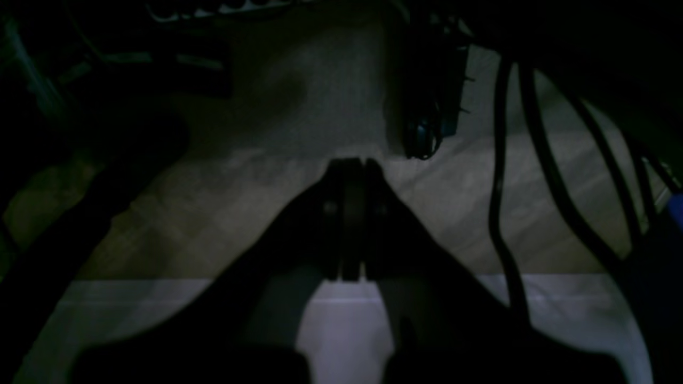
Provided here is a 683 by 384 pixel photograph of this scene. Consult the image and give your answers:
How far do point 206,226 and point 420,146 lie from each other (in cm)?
68.8

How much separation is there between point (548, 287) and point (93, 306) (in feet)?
5.073

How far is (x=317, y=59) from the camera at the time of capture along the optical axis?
61.3 cm

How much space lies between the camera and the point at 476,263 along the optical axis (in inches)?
41.54

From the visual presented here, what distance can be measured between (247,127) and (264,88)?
11.0 cm

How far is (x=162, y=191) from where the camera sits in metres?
0.821

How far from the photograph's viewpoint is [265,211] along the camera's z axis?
87.8 centimetres

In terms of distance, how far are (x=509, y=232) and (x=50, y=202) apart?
1413mm

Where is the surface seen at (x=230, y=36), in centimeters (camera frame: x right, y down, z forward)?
(-23.5, -32.0, 57.9)

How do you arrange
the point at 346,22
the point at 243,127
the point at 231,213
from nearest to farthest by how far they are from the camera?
the point at 346,22 → the point at 243,127 → the point at 231,213

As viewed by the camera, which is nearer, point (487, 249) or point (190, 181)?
point (190, 181)

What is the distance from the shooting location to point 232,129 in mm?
712

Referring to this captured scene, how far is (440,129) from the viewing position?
667 mm

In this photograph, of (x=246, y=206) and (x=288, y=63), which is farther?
(x=246, y=206)

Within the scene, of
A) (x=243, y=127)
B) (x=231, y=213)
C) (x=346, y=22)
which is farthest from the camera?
(x=231, y=213)

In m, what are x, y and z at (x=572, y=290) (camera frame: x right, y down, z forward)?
(0.815, 0.345, 1.038)

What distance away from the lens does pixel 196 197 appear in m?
0.840

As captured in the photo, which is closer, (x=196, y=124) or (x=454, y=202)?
(x=196, y=124)

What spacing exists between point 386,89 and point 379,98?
2.7cm

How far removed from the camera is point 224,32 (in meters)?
0.574

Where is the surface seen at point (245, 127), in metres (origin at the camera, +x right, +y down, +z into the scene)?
(-0.248, -0.165, 0.708)

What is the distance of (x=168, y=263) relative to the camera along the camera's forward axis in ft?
3.346

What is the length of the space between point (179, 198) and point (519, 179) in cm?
98.9
